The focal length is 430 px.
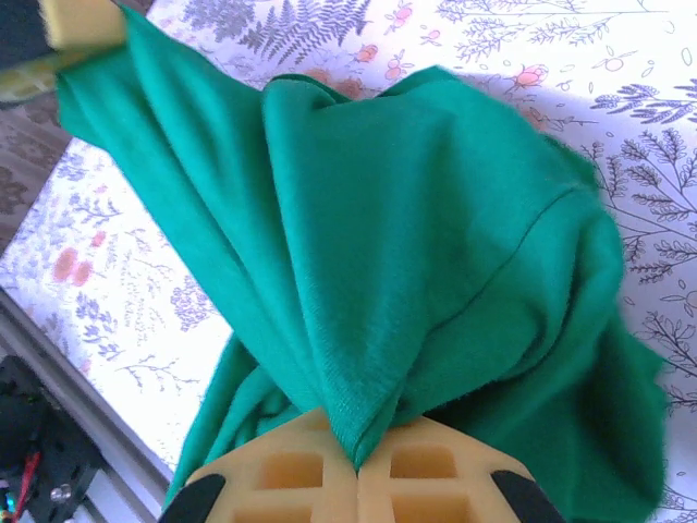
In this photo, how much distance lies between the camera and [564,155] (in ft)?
0.766

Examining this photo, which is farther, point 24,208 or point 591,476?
point 24,208

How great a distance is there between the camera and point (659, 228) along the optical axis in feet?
0.708

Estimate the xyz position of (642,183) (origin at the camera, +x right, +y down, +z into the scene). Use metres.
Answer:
(0.156, -0.042, 0.226)

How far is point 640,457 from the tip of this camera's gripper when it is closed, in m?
0.144

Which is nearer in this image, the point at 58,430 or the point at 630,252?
the point at 630,252

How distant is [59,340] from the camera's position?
16.51 inches

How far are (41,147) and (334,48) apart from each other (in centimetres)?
47.7

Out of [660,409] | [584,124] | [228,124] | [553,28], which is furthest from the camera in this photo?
[553,28]

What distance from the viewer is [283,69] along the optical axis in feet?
1.305

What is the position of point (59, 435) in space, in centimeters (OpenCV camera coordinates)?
(-25.1, 14.9, 36.0)

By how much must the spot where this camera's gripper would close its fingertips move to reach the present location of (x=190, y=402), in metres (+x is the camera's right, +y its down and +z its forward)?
(-0.123, 0.071, 0.225)

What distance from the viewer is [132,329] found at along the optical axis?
37.4cm

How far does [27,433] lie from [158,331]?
0.142 m

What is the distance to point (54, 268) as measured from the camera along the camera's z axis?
1.537 feet

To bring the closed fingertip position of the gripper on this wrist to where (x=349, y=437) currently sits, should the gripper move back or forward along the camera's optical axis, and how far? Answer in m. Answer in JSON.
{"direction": "back", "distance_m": 0.022}

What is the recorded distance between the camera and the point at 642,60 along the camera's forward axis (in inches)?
9.76

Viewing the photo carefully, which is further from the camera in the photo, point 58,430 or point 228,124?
point 58,430

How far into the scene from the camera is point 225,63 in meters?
0.445

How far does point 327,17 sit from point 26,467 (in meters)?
0.477

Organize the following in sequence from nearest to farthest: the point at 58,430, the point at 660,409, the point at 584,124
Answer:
1. the point at 660,409
2. the point at 584,124
3. the point at 58,430

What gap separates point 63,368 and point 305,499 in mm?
442

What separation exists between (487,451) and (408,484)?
16mm

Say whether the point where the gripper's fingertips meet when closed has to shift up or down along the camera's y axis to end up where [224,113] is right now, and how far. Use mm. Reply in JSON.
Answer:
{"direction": "up", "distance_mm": 92}

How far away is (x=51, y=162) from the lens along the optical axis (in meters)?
0.608

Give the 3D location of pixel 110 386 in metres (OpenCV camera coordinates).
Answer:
(-0.208, 0.108, 0.364)

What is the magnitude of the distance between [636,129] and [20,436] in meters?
0.505
